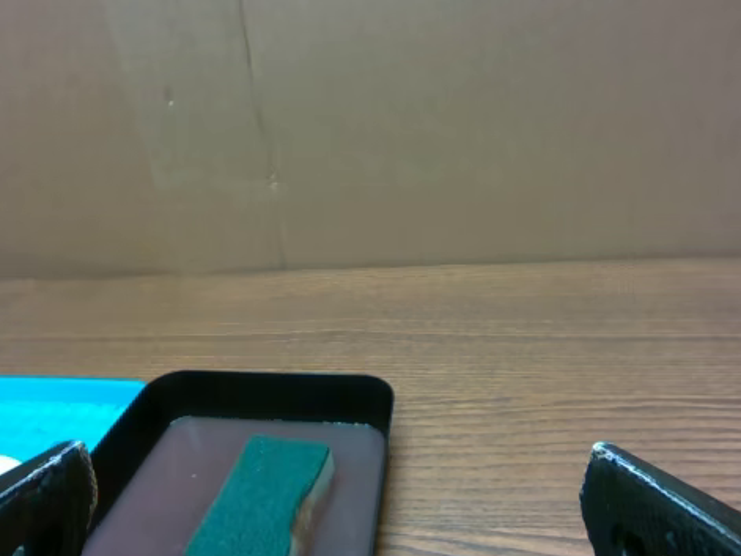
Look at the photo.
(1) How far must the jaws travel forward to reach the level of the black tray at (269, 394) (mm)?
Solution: Around 239 millimeters forward.
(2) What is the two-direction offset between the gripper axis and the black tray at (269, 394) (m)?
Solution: Go 0.050 meters to the left and 0.163 meters down.
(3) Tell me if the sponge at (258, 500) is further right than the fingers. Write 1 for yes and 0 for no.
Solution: 0
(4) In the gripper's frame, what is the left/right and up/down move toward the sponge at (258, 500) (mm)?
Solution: In the gripper's frame, pointing the fingers straight at the sponge at (258, 500) calls for a shift of 44 millimeters to the left and 159 millimeters down.
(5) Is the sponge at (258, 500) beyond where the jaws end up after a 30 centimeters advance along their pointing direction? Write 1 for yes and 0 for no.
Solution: 0
